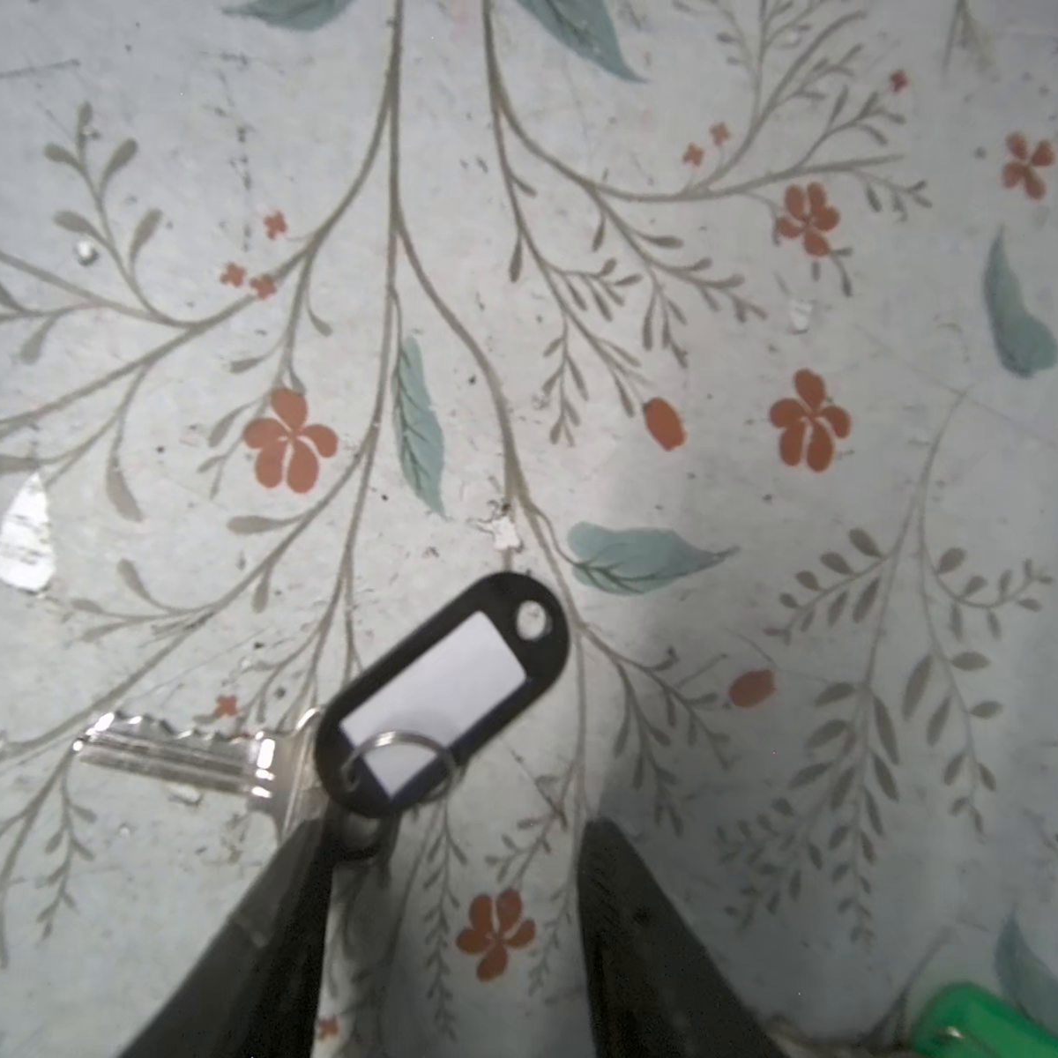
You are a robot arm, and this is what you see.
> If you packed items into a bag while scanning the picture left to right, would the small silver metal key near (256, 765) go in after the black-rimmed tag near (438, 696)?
No.
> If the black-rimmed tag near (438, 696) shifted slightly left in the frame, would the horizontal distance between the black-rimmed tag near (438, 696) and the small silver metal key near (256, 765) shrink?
Yes.
